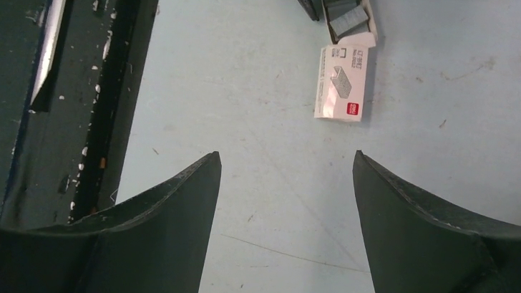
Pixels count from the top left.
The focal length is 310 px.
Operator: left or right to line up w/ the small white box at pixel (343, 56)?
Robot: right
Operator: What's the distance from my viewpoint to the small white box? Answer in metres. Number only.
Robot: 0.220
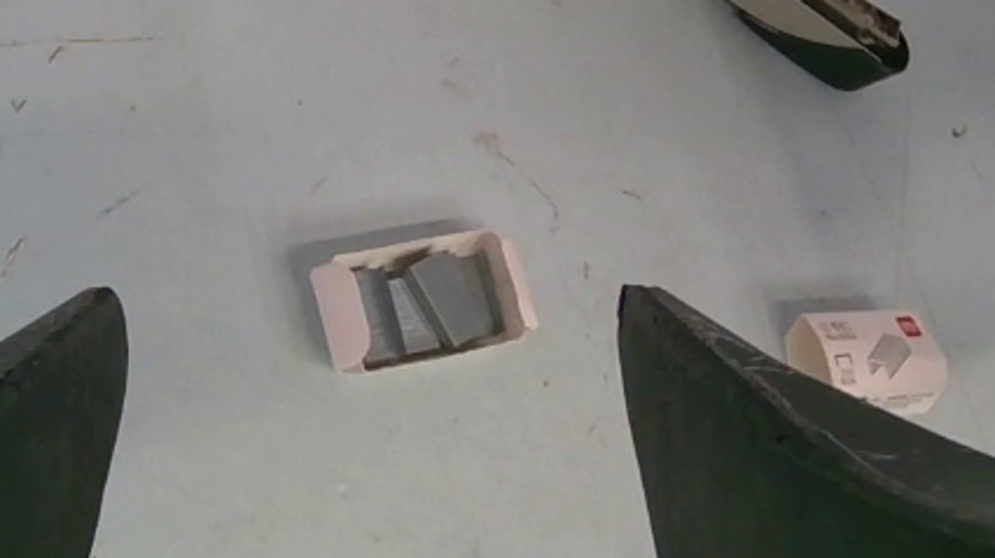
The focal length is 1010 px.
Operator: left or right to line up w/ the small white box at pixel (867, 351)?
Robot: right
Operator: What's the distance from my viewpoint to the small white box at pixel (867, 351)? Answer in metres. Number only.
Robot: 0.337
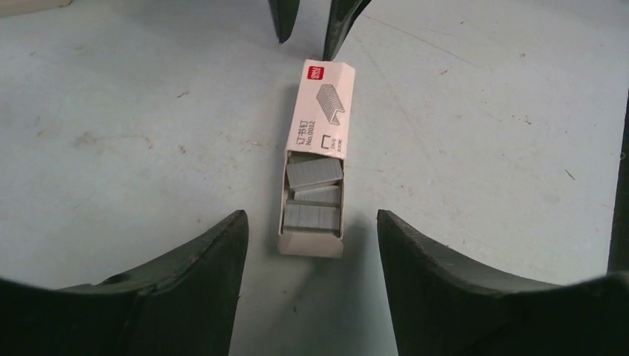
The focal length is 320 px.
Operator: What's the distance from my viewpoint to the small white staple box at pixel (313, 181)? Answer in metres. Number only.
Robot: 0.151
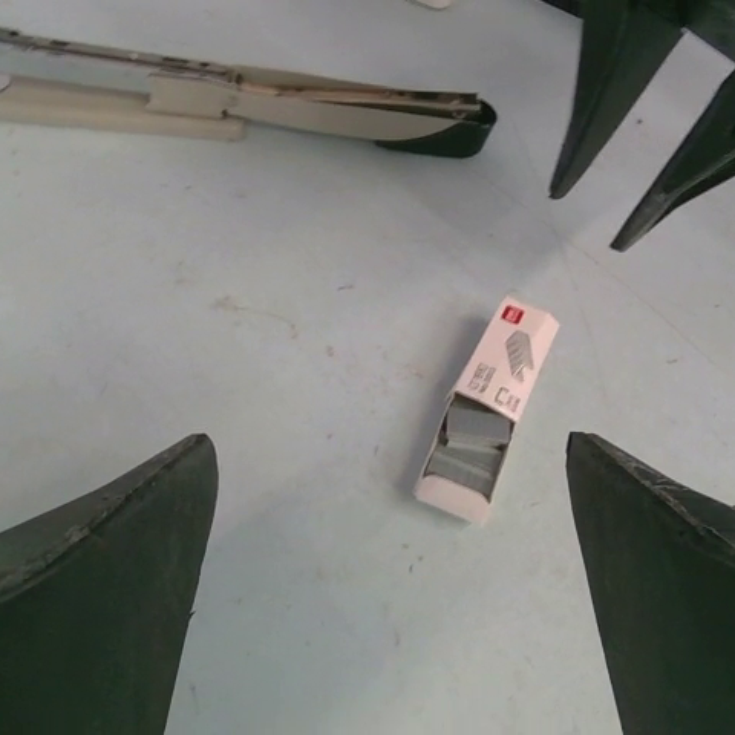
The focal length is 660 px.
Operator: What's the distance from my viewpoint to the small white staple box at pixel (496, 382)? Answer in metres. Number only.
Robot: 0.272
